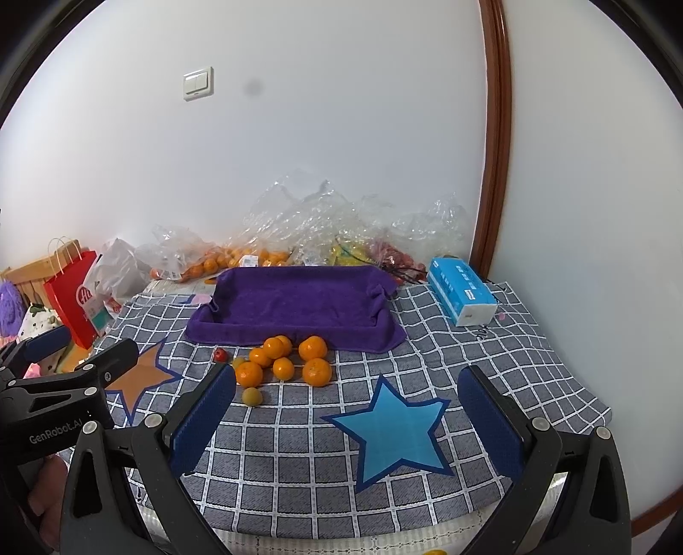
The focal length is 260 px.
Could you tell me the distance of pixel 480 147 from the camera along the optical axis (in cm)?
59.0

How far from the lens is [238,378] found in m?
0.342

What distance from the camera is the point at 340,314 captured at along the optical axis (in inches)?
19.54

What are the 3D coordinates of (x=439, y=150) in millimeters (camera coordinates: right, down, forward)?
(247, -371, 597)

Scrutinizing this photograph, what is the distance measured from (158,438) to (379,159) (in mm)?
684

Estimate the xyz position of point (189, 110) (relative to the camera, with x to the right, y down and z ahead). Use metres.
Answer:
(-0.415, -0.478, 0.481)

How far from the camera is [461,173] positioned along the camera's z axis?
631 mm

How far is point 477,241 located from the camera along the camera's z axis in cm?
72.1

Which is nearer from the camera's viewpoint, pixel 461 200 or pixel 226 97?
pixel 226 97

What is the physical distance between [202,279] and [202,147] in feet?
1.166

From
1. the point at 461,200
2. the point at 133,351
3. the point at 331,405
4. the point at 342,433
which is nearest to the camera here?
the point at 133,351

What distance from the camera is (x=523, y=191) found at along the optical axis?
52.3 centimetres

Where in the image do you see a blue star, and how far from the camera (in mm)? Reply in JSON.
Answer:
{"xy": [397, 431], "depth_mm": 293}

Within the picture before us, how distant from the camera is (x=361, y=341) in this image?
415 millimetres

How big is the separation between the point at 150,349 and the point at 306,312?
0.323 metres

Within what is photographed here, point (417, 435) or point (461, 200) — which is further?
point (461, 200)

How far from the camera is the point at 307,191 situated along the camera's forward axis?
2.095 feet

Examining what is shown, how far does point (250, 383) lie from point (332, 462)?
160 millimetres
